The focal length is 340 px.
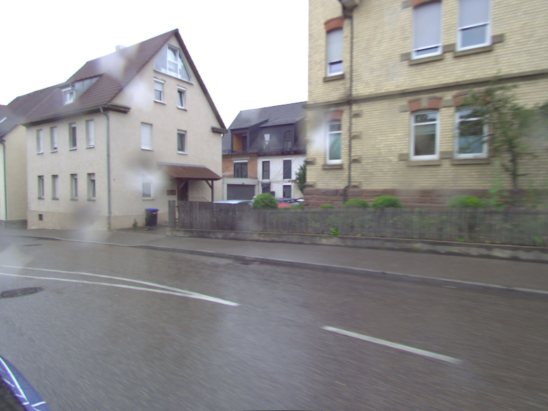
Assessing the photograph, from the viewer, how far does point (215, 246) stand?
11.8 m

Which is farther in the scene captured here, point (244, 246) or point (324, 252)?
point (244, 246)

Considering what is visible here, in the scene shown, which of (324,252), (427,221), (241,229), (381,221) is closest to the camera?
(427,221)

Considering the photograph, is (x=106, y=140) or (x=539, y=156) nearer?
(x=539, y=156)

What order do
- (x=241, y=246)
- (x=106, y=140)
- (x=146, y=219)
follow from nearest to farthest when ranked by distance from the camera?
(x=241, y=246) → (x=106, y=140) → (x=146, y=219)

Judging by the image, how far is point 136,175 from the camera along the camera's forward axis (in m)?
20.4

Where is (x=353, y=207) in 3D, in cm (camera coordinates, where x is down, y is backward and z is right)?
(7, -970, 228)

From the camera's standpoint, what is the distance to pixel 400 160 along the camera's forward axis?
34.7ft

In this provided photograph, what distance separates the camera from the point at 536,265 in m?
6.55

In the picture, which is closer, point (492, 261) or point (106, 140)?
point (492, 261)

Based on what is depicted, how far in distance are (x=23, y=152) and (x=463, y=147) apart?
3079 centimetres

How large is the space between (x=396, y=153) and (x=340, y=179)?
207 centimetres

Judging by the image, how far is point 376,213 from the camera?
903 centimetres

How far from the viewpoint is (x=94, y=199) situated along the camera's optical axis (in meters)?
20.4

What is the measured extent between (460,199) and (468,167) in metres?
0.90

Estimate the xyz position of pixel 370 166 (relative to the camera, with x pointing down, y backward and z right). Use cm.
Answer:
(-123, -1112, 317)

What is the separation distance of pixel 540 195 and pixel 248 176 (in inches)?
1214

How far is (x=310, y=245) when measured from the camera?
10.4 meters

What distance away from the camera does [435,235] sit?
809cm

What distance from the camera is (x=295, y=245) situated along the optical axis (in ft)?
35.2

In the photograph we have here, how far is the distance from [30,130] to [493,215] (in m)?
27.9

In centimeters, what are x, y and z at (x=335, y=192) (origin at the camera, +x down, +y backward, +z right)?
(-42, -1181, 216)

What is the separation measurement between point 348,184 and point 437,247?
4250mm
